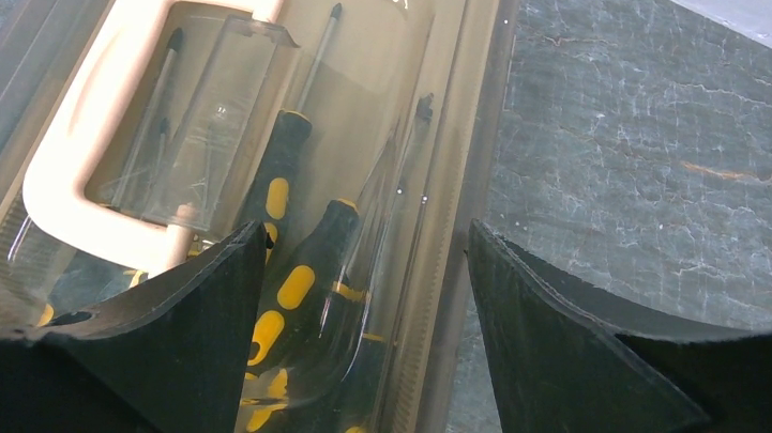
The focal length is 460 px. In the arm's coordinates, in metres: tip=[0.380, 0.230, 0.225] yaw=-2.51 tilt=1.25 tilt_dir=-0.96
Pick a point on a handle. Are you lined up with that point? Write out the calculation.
Handle: pixel (140, 245)
Where the gripper would land if lowered straight down: (354, 302)
Offset right in the picture: about -0.068 m
Offset up in the picture: about -0.007 m, ignoring height (the point only appears above the landing spot because of the viewpoint)
Picture right, in the arm's axes = (cos(yaw), sin(yaw)) = (cos(-2.51), sin(-2.51)) = (-0.807, -0.590)
Picture up, in the arm's axes = (-sin(yaw), cos(yaw)) = (0.590, -0.807)
Move = offset right * picture right + offset up * picture up = -0.068 * (-0.807, -0.590) + (-0.007) * (0.590, -0.807) = (0.051, 0.046) m
Target = tip + move = (0.380, 0.230) + (0.051, 0.046) = (0.431, 0.276) m
Length of the move = sqrt(0.051^2 + 0.046^2) = 0.069 m
Lined up (within 0.02 m)? 0.069 >= 0.02, so no
